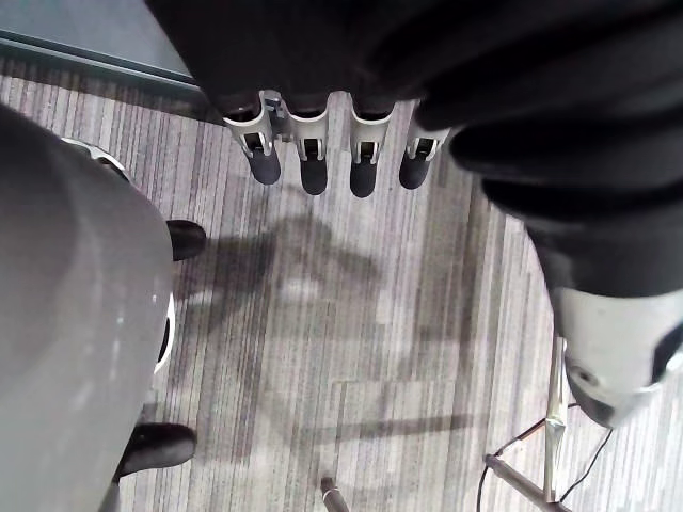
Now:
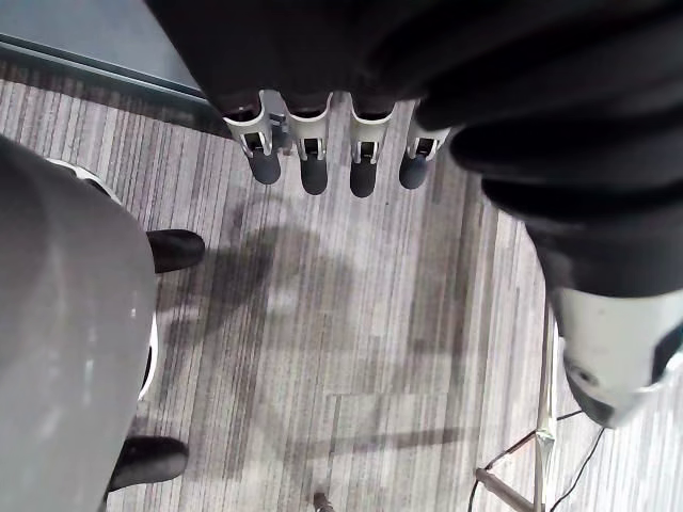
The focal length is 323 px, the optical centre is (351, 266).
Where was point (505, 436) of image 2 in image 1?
[515, 423]
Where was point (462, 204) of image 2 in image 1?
[469, 188]
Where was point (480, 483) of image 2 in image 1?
[490, 469]
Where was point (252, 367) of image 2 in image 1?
[257, 355]
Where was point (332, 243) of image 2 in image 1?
[334, 232]
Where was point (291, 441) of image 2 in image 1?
[298, 427]
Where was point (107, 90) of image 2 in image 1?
[103, 81]
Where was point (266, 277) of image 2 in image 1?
[268, 267]
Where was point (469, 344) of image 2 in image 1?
[477, 330]
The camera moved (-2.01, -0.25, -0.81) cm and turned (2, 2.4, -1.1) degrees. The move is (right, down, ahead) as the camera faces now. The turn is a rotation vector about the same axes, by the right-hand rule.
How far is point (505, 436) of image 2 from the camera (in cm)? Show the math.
Match in image 1: (515, 423)
Lens distortion: small
Without the rotation = (515, 423) rotated by (-2, -2.4, 1.1) degrees = (498, 437)
Shift in x = 498 − 505 = -7 px, too small to triangulate
Estimated depth ≈ 81.5 cm
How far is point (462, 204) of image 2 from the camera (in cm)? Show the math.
Match in image 1: (469, 188)
Lens distortion: small
Without the rotation = (469, 188) rotated by (-2, -2.4, 1.1) degrees = (454, 203)
Shift in x = 454 − 462 = -8 px, too small to triangulate
Estimated depth ≈ 76.6 cm
